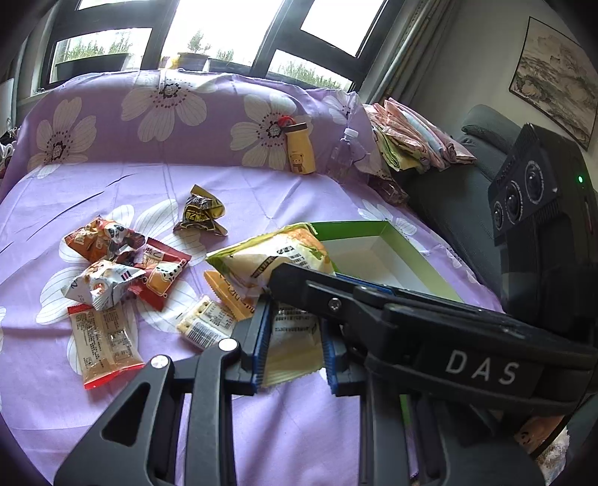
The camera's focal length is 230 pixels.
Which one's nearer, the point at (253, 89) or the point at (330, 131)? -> The point at (253, 89)
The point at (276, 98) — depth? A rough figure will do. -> 54 cm
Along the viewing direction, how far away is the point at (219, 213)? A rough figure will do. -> 32 cm
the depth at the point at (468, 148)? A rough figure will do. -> 77 cm
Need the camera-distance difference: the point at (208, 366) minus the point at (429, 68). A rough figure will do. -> -93 cm
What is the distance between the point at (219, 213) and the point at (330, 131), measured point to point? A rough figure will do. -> 46 cm
